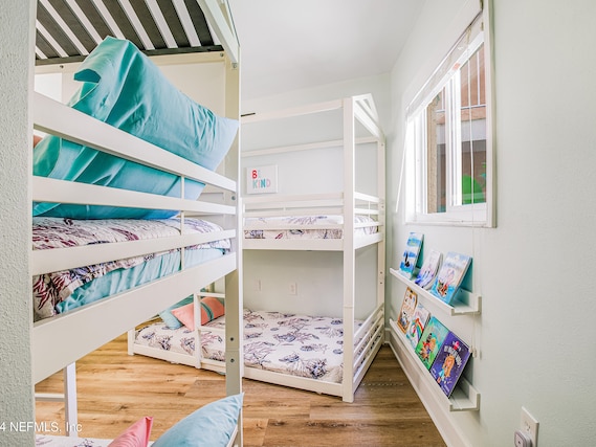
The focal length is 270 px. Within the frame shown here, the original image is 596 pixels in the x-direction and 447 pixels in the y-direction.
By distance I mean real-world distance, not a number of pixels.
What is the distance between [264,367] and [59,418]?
1154 millimetres

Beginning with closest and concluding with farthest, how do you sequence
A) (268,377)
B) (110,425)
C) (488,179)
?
(488,179) < (110,425) < (268,377)

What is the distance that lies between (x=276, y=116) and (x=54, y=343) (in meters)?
1.68

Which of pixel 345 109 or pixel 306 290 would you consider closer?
pixel 345 109

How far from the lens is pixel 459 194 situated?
1421mm

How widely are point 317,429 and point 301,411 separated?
0.16 m

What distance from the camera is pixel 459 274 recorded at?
3.91ft

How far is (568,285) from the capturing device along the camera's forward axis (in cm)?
69

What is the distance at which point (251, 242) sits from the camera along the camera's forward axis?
1.95 m

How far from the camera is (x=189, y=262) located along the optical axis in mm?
859

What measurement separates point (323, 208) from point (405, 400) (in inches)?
63.2

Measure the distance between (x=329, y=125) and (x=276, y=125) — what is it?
562mm

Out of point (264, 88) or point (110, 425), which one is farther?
point (264, 88)

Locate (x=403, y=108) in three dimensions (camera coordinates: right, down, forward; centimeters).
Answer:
(80, -87, 205)

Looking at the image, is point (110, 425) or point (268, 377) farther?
point (268, 377)

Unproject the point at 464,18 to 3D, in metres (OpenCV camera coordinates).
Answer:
(0.71, -0.88, 1.15)

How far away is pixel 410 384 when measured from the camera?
1772 mm

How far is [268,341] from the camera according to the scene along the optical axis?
2125mm

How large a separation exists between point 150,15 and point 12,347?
56.7 inches

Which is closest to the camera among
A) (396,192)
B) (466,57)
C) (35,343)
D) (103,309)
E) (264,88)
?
(35,343)

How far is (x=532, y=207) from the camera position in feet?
2.66

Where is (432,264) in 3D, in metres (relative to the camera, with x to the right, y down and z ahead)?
(0.75, 0.23, 1.51)

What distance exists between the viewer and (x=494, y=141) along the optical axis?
0.99 meters
